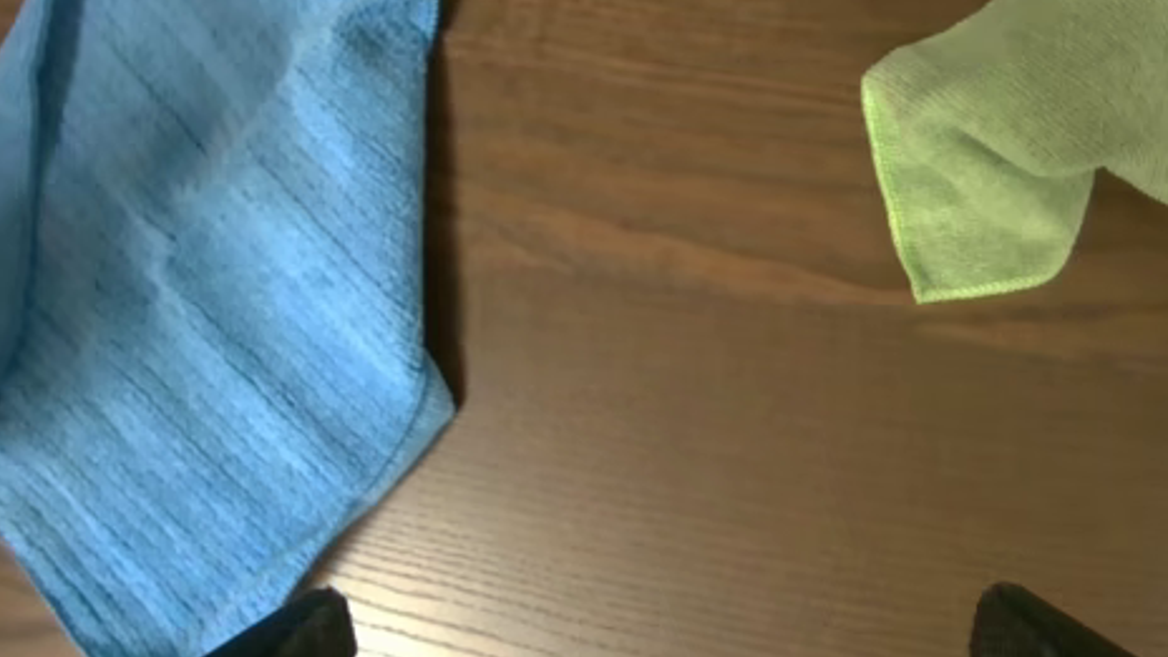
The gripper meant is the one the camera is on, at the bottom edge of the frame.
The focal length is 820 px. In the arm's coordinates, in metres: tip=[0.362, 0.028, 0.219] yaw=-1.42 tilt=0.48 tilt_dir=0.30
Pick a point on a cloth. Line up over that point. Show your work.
Cloth: at (159, 255)
Where the gripper would land: (698, 464)
Gap right in the picture: about -0.226 m
Gap up in the picture: about 0.085 m
Picture right, in the arm's axes = (cos(yaw), sin(yaw)) = (cos(-1.42), sin(-1.42)) = (0.150, -0.989)
Picture up, in the arm's axes = (-sin(yaw), cos(yaw)) = (0.989, 0.150)
Move = gap right * picture right + gap up * picture up = -0.226 * (0.150, -0.989) + 0.085 * (0.989, 0.150) = (0.050, 0.236) m
Target = tip + move = (0.362, 0.028) + (0.050, 0.236) = (0.412, 0.264) m
Length of the move = sqrt(0.050^2 + 0.236^2) = 0.241 m
Lined up already (within 0.02 m)? 0.241 >= 0.02, so no
